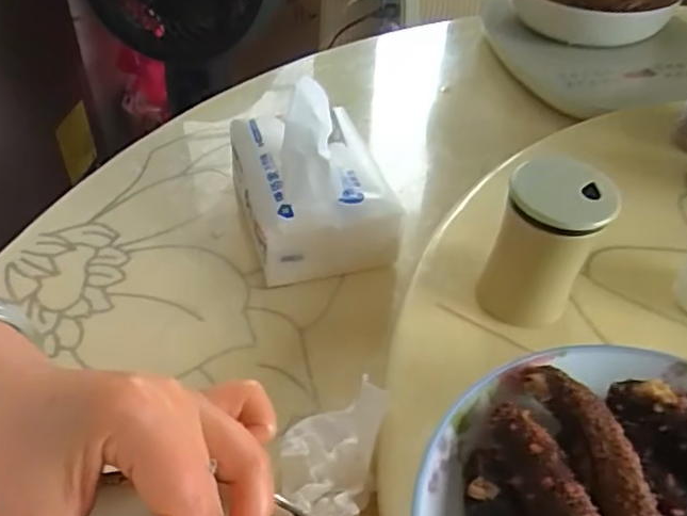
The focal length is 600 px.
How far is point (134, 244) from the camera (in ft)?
1.394

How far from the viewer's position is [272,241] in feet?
1.251

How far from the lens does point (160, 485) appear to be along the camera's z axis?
0.610 feet

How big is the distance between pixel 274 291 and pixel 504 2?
1.401 ft

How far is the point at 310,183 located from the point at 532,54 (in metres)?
0.331

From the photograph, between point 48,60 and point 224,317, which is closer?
point 224,317

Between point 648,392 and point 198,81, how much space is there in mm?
667

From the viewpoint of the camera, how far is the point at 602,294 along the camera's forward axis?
0.368 m

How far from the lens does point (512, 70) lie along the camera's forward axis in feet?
1.950

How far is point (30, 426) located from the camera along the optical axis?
0.642 ft

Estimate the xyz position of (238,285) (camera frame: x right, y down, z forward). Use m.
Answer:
(-0.073, 0.019, 0.411)

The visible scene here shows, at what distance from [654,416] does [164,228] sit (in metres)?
0.328

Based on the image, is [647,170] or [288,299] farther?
[647,170]

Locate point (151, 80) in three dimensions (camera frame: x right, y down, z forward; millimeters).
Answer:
(-382, -353, 1174)

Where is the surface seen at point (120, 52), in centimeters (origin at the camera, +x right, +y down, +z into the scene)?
(-42.4, -38.9, 111.6)

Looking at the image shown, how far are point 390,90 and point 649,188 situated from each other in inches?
13.96

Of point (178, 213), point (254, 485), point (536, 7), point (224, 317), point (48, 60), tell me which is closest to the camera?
point (254, 485)

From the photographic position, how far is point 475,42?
654 mm

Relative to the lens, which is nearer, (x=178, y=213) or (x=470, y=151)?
(x=178, y=213)

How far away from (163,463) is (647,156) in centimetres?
41.6

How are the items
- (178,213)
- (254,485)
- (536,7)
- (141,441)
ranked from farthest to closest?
(536,7)
(178,213)
(254,485)
(141,441)

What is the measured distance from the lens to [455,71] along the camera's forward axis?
62.1 centimetres

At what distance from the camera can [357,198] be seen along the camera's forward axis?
39.5cm
